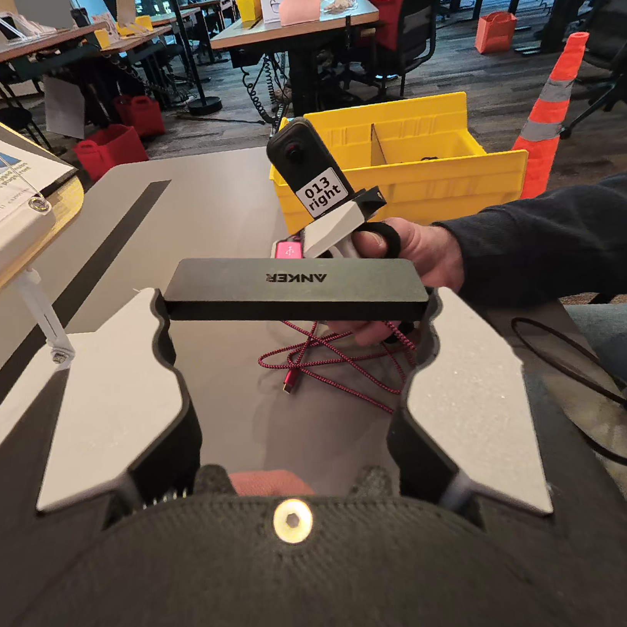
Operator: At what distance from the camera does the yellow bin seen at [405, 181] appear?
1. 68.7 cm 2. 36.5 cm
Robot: 2
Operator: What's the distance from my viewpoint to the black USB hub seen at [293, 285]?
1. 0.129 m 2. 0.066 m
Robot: 1
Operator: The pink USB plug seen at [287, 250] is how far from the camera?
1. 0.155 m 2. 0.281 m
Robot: 1
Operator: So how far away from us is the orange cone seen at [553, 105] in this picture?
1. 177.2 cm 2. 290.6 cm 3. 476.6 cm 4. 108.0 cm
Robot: 4
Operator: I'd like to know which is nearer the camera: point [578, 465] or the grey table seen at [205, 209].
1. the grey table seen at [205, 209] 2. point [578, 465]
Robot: 2
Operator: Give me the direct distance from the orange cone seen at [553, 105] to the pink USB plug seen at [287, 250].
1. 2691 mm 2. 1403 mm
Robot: 2
